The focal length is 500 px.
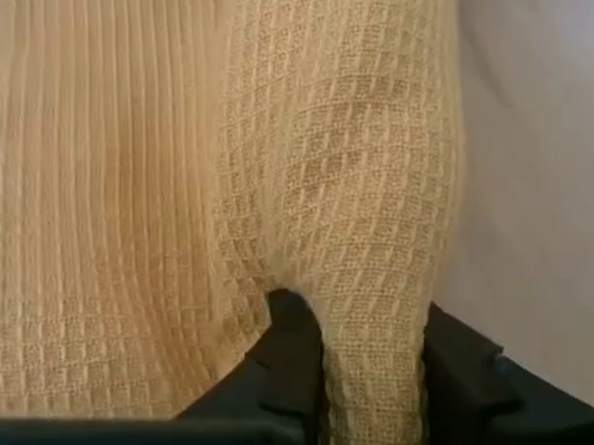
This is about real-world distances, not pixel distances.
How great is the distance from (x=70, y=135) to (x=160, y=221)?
3.3 centimetres

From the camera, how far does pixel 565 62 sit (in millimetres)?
143

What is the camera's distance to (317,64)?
0.333ft

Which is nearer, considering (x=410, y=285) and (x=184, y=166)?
(x=410, y=285)

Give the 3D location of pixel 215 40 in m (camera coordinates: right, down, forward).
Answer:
(-0.022, -0.049, 0.137)

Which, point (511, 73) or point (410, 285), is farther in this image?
point (511, 73)

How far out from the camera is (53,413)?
10.7cm

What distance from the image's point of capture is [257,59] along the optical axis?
110 millimetres

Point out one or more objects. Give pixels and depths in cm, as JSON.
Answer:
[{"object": "cloth", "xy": [368, 340], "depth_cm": 8.0}]

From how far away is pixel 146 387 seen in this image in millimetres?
110

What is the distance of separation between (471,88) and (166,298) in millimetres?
99

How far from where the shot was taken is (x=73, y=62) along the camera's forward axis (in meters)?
0.13

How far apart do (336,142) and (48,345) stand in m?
0.08

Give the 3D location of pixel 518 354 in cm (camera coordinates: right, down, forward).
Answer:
(5.3, 3.2, 11.7)

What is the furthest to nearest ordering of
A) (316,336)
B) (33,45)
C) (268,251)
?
1. (33,45)
2. (268,251)
3. (316,336)

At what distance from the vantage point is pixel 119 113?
130 mm

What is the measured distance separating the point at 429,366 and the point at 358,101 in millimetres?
50

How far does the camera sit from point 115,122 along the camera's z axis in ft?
0.42
